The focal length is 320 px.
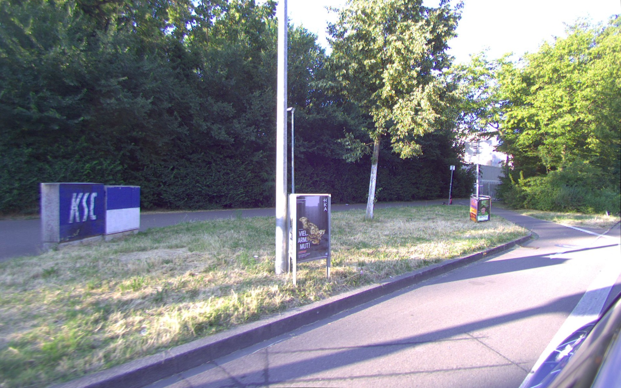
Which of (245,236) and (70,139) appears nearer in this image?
(245,236)

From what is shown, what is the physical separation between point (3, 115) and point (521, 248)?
16.7 metres

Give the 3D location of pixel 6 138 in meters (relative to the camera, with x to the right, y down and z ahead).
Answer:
(-10.58, -1.75, 11.33)

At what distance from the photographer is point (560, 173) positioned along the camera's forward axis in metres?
19.3

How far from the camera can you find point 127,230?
8001 millimetres

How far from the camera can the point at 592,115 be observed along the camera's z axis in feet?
63.4

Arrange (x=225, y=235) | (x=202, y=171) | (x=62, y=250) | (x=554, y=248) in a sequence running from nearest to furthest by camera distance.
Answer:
(x=62, y=250) < (x=225, y=235) < (x=554, y=248) < (x=202, y=171)

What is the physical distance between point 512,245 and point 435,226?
2.45 meters

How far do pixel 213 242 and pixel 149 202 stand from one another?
1222 centimetres

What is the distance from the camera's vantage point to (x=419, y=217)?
44.9 feet

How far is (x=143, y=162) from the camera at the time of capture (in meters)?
14.5

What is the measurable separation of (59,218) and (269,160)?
1322cm

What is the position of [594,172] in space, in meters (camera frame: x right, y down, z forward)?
(20.00, -1.21, 22.27)

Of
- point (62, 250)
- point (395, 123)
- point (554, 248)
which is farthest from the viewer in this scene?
point (395, 123)

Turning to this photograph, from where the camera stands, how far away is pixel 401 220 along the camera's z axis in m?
11.7

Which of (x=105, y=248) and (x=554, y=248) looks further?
(x=554, y=248)

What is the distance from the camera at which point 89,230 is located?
22.3ft

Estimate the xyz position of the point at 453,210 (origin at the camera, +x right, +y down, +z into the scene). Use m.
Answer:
(8.03, 1.05, 17.49)

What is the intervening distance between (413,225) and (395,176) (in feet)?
55.7

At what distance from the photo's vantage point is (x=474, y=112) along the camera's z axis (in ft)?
76.5

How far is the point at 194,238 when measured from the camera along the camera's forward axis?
23.9 ft

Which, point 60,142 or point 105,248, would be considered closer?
point 105,248

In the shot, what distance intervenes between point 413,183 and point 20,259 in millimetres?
27761
